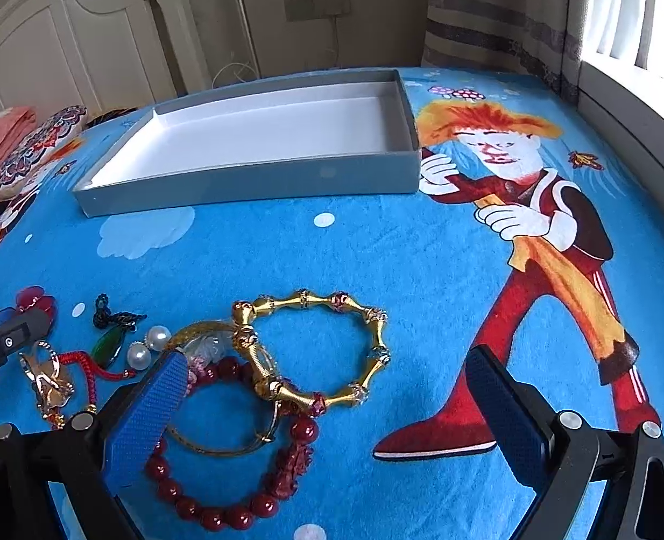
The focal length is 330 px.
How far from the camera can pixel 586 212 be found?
0.18 metres

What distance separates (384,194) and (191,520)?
0.21 metres

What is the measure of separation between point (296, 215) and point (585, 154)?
0.26 m

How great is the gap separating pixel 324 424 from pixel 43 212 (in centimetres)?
39.8

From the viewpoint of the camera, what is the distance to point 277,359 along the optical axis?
14.8cm

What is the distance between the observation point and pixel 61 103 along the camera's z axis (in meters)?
0.81

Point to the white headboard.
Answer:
(73,48)

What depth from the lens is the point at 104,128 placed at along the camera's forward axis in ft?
1.27

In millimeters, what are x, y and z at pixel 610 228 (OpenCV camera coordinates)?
(193, -26, 168)

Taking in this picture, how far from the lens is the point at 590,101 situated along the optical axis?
0.25 meters

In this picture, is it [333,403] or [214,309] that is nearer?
[333,403]

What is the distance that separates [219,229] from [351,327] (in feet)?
0.37

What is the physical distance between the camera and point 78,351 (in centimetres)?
15.0

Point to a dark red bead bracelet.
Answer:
(229, 463)

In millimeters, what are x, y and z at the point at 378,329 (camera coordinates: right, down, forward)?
(20, 26, 144)

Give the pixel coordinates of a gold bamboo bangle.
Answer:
[312, 350]

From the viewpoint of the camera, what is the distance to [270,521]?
0.334 ft

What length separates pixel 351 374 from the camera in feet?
0.46

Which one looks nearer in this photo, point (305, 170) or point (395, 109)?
point (305, 170)

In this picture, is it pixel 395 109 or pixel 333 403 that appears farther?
pixel 395 109
